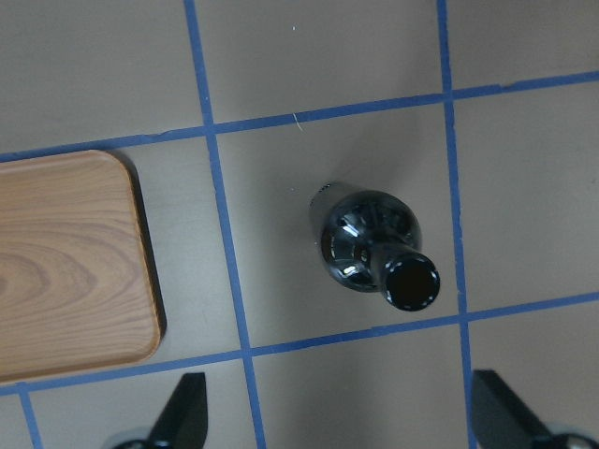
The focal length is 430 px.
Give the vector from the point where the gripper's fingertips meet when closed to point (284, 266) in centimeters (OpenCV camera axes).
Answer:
(-3.3, -1.3, 29.8)

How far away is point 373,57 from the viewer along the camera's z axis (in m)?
0.428

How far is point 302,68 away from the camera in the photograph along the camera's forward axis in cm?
42.5

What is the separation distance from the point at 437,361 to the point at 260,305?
0.687ft

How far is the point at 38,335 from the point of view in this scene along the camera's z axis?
45.3cm

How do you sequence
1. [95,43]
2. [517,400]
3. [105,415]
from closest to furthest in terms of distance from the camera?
[517,400] → [95,43] → [105,415]

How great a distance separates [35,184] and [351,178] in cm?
31.6

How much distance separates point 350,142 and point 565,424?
42.1cm

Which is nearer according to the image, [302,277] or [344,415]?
[302,277]

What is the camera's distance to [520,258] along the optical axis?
1.549 ft

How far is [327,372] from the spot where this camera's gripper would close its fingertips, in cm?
33.9

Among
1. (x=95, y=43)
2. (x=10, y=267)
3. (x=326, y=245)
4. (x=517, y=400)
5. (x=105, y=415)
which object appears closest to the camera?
(x=517, y=400)

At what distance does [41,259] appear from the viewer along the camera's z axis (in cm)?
44.0

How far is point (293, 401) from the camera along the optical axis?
48.5 centimetres

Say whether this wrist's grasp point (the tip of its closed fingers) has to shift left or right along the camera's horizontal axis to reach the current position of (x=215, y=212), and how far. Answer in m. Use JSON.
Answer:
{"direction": "left", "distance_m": 0.102}

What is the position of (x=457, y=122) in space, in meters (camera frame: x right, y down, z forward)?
(0.157, -0.104, 0.443)

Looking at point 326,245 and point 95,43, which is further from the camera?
point 95,43

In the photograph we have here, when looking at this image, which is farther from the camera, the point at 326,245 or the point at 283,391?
the point at 283,391

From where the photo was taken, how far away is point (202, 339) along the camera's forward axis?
46.6 centimetres

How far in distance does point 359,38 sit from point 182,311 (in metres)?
0.332

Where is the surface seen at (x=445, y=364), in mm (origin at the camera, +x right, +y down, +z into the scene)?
(159, 159, 488)

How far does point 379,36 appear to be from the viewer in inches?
16.72

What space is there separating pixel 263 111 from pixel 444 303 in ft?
0.925

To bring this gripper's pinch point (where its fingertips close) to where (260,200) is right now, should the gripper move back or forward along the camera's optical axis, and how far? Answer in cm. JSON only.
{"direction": "forward", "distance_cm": 28.4}

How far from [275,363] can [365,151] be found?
249 mm

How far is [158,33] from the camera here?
1.353 ft

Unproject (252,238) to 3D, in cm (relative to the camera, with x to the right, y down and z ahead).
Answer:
(-5.4, 1.6, 45.1)
